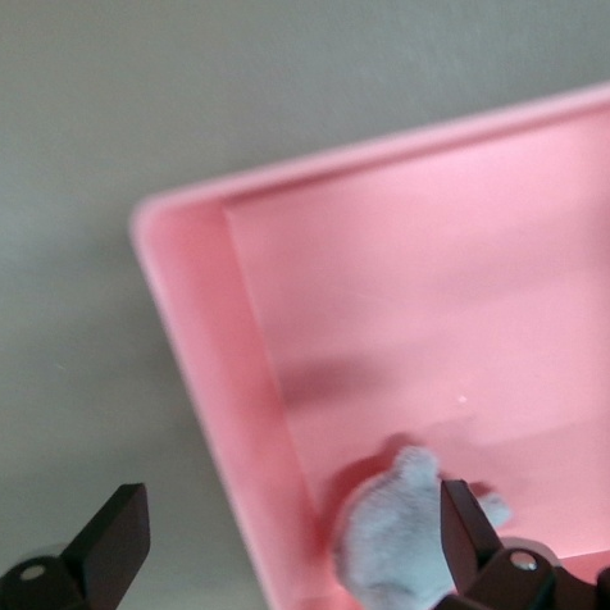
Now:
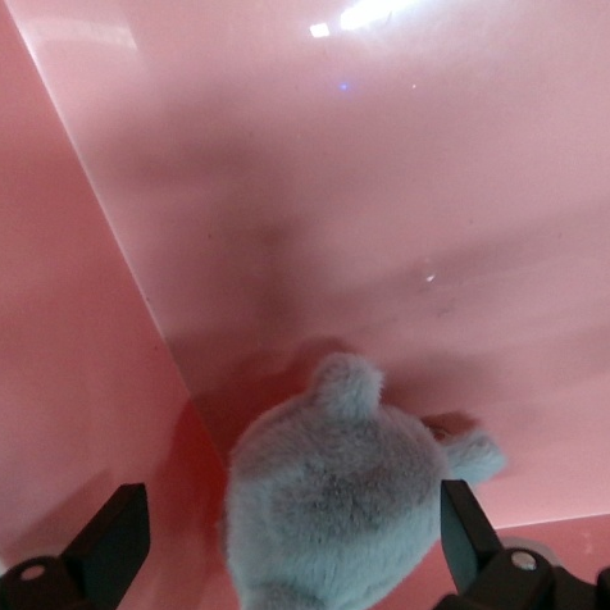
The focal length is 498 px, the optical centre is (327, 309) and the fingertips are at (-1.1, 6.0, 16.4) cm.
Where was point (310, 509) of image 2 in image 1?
[404, 539]
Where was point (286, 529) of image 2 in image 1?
[391, 552]
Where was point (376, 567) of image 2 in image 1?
[441, 573]
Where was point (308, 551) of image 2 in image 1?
[405, 564]
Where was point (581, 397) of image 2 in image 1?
[556, 473]
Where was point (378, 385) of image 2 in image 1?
[436, 465]
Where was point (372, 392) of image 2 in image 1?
[433, 470]
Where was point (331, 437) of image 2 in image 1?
[412, 497]
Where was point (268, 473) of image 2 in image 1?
[376, 519]
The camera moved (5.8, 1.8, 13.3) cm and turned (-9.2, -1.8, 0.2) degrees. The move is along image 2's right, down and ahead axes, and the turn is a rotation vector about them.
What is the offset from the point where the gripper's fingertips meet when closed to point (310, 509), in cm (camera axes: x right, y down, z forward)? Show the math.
Match in image 1: (404, 539)
Lens distortion: small
With the camera's turn undone = (404, 539) rotated by (9.2, 1.8, -0.2) degrees = (416, 449)
Shift in x = 416 - 310 = 106 px
Pixels from centre = 416 - 327 = 89 px
Depth = (focal length · move right - pixels from centre · move ahead) / shift = (498 · 5.8 - 89 · 13.3) / 106 = (2888.4 - 1183.7) / 106 = 1704.7 / 106 = 16.1 cm
Right of the camera = (x - centre x) · depth / focal length = (310 - 327) · 16.1 / 498 = -0.5 cm
Down from the camera = (y - centre y) · depth / focal length = (509 - 309) · 16.1 / 498 = 6.5 cm
Offset = (right, down, depth) - fingertips = (-0.5, 6.5, 16.1) - (-1.1, 6.0, 16.4) = (0.6, 0.5, -0.3) cm
Between the fingers? yes
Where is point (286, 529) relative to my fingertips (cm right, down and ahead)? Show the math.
Match in image 1: (391, 552)
Lens distortion: small
With the camera's turn undone = (391, 552) rotated by (9.2, 1.8, -0.2) degrees = (403, 460)
Shift in x = 403 - 286 = 117 px
Pixels from centre = 403 - 327 = 76 px
Depth = (focal length · move right - pixels from centre · move ahead) / shift = (498 · 5.8 - 76 · 13.3) / 117 = (2888.4 - 1010.8) / 117 = 1877.6 / 117 = 16.0 cm
Right of the camera = (x - centre x) · depth / focal length = (286 - 327) · 16.0 / 498 = -1.3 cm
Down from the camera = (y - centre y) · depth / focal length = (529 - 309) · 16.0 / 498 = 7.1 cm
Offset = (right, down, depth) - fingertips = (-1.3, 7.1, 16.0) - (-1.1, 6.0, 16.4) = (-0.2, 1.1, -0.4) cm
Between the fingers? maybe
